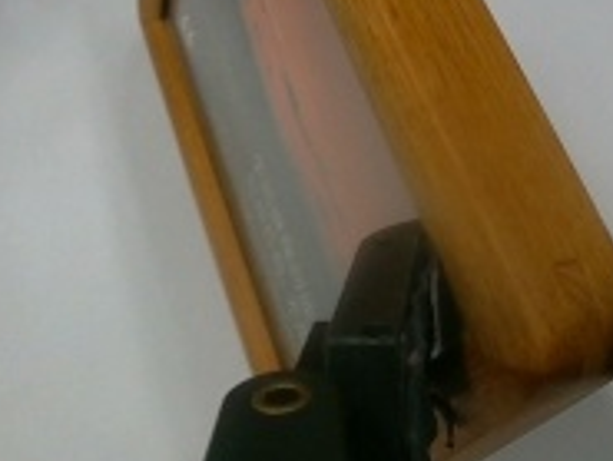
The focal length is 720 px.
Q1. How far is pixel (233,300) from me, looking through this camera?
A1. Its depth is about 0.208 m.

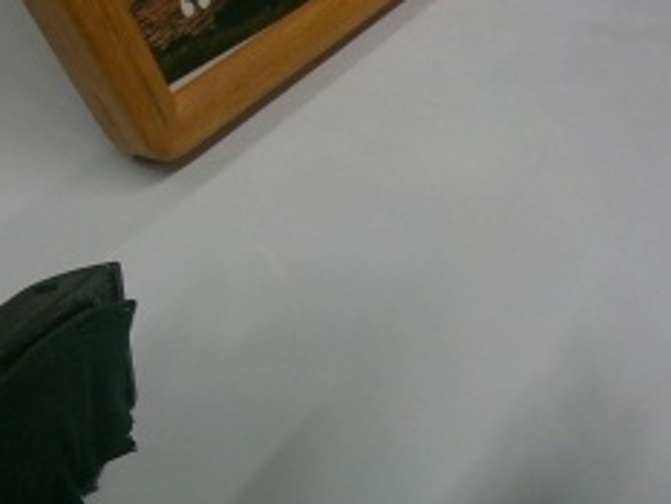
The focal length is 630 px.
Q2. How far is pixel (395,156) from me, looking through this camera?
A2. Its depth is about 0.177 m.

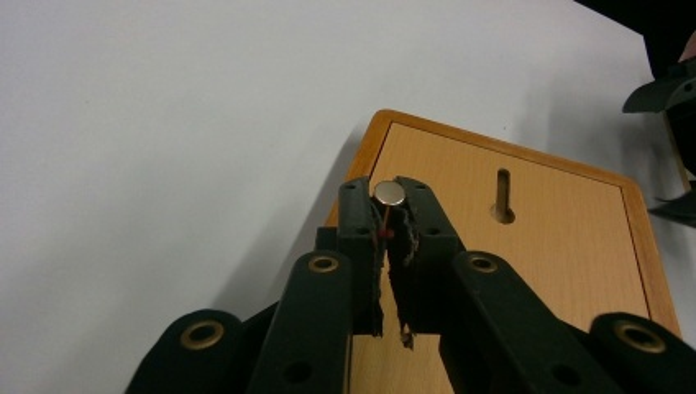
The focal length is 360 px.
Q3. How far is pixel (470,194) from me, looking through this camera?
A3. Its depth is about 0.138 m.

